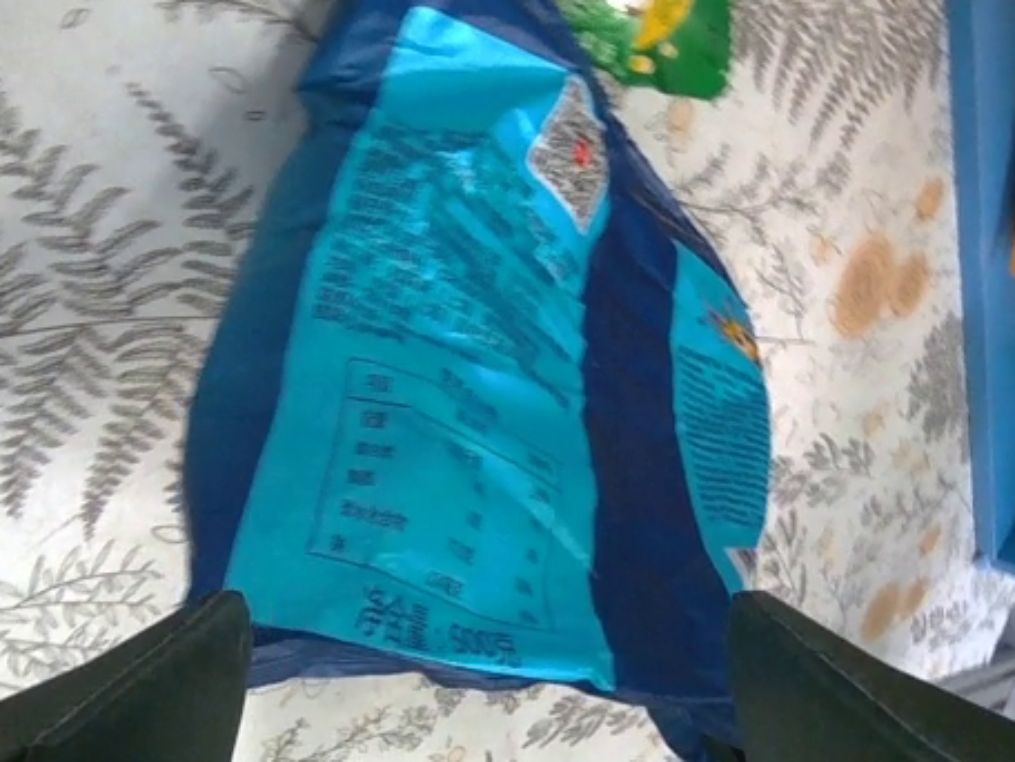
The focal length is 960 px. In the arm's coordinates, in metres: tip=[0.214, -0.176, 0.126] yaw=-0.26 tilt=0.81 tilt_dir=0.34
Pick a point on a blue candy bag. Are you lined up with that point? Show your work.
Blue candy bag: pixel (477, 444)
Going straight down, the gripper lands at: (376, 522)
Offset right in the picture ≈ 0.029 m
Offset up in the picture ≈ 0.005 m
Picture right, in the arm's axes = (cos(yaw), sin(yaw)) = (cos(-0.26), sin(-0.26)) = (0.966, -0.257)
Picture up, in the arm's axes = (-sin(yaw), cos(yaw)) = (0.257, 0.966)
Move = offset right × picture right + offset up × picture up = 0.029 × (0.966, -0.257) + 0.005 × (0.257, 0.966) = (0.029, -0.003) m
Target = tip + move = (0.214, -0.176) + (0.029, -0.003) = (0.243, -0.179) m
Length of the move = √(0.029² + (-0.003)²) = 0.029 m
Lined up (within 0.02 m)? 0.029 ≥ 0.02, so no
